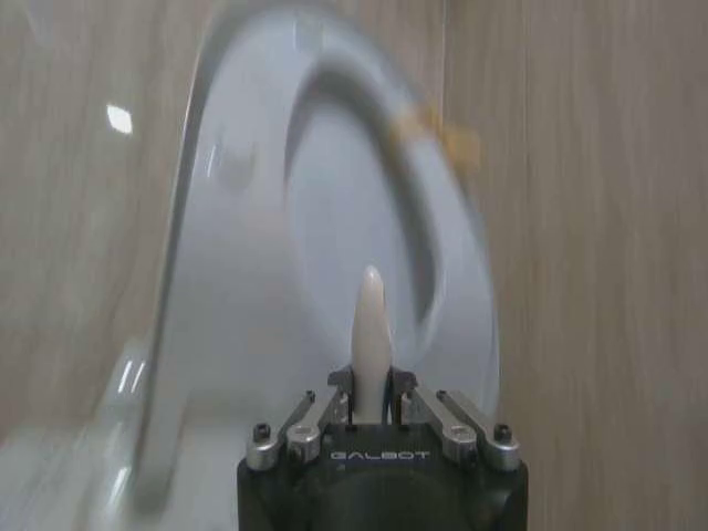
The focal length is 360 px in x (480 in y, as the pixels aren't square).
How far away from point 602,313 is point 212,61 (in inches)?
24.37

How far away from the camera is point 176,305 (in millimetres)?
257

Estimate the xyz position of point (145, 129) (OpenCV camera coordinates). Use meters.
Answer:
(-0.331, -0.166, 0.554)

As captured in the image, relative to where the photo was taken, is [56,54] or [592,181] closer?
[56,54]

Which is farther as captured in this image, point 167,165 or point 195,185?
point 167,165

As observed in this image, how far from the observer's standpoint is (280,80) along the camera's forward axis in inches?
14.13

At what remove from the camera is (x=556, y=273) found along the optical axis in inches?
25.79

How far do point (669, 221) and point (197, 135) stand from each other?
63.6cm

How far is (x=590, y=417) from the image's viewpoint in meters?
0.577

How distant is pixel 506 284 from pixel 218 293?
0.621 metres

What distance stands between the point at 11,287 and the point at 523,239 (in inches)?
32.02

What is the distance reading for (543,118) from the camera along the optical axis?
0.724 meters

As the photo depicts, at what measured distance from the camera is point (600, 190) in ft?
2.018

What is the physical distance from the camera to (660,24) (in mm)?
578

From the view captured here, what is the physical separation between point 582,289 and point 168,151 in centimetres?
70.7

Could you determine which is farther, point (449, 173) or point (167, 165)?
point (167, 165)

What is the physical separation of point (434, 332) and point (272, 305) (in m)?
0.180

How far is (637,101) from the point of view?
23.16 inches

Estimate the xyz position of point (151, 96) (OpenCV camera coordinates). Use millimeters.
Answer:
(-327, -208, 562)

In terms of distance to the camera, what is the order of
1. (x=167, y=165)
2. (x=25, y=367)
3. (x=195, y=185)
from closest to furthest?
(x=195, y=185), (x=25, y=367), (x=167, y=165)

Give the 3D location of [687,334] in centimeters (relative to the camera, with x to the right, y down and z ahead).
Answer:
(45.2, 6.4, 49.2)

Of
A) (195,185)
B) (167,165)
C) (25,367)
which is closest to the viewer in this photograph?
(195,185)

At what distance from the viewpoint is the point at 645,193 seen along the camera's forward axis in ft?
1.834
